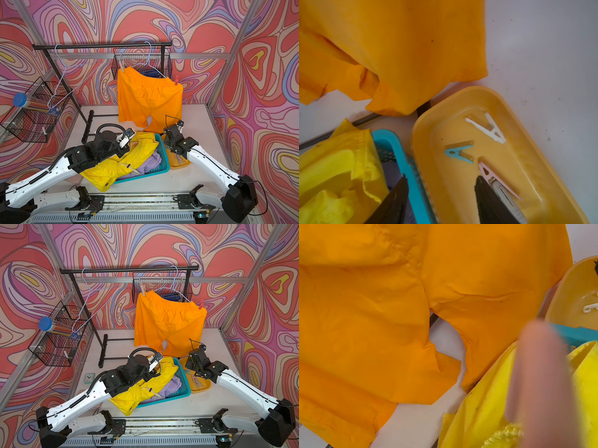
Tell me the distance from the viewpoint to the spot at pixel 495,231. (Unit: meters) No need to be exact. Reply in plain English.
It's roughly 0.30 metres from the lens.
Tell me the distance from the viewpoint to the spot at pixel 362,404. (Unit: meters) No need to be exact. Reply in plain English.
It's roughly 0.47 metres from the lens.
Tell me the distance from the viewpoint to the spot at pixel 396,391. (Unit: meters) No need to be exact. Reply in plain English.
It's roughly 0.47 metres from the lens.
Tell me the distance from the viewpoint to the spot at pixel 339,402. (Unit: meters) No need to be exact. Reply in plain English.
It's roughly 0.44 metres from the lens.
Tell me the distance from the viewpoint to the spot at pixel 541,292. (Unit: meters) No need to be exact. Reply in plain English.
It's roughly 0.36 metres from the lens.
